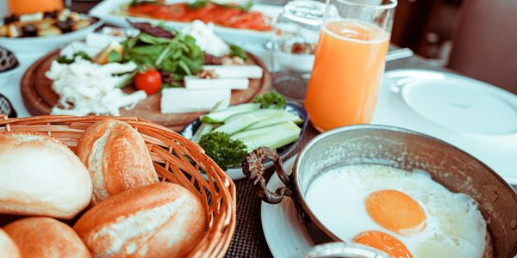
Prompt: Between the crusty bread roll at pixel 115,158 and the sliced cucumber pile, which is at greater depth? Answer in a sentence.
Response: The sliced cucumber pile is deeper.

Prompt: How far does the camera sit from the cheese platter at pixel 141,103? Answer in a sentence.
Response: The depth is 0.673 m.

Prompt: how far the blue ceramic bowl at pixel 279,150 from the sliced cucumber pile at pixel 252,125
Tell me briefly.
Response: approx 0.044 m

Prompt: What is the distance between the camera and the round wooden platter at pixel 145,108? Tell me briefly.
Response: Approximately 0.664 m.

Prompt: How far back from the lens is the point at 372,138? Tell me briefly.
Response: 0.544 m from the camera.

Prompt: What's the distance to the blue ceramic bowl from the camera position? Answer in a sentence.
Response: The blue ceramic bowl sits about 0.573 m away.

